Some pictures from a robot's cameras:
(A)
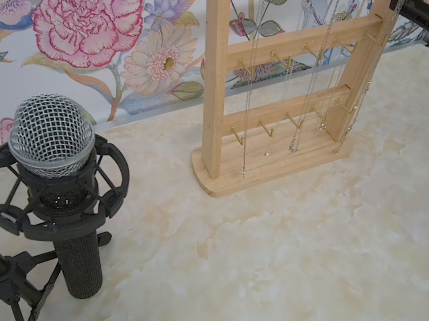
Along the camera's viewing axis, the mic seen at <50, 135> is 17 cm out.
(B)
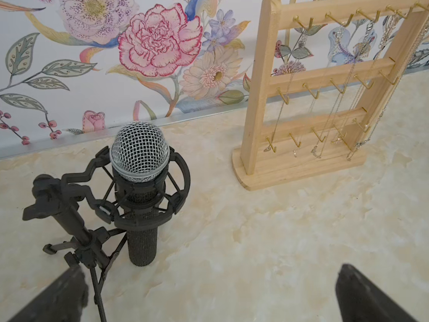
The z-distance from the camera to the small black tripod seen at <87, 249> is 30 cm.
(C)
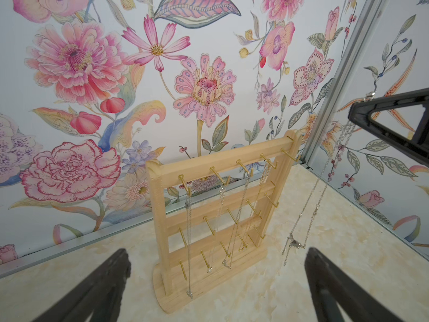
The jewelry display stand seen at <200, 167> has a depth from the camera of 21 cm.
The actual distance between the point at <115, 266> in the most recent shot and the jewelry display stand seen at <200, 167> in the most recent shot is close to 14 cm.
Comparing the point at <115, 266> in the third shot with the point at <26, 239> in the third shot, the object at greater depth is the point at <26, 239> in the third shot.
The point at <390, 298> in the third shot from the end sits 34 cm from the camera.
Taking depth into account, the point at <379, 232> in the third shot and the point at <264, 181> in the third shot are 41 cm apart.
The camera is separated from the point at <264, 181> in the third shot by 35 cm.
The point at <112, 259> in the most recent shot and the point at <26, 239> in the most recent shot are 46 cm apart.
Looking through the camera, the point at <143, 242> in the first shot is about 37 cm away.
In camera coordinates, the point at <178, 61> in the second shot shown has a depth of 49 cm.
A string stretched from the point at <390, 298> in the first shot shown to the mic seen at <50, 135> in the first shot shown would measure 37 cm.
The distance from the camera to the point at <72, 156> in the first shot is 18 cm.
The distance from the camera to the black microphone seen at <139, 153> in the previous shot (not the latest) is 21 cm.
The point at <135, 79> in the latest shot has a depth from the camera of 31 cm.
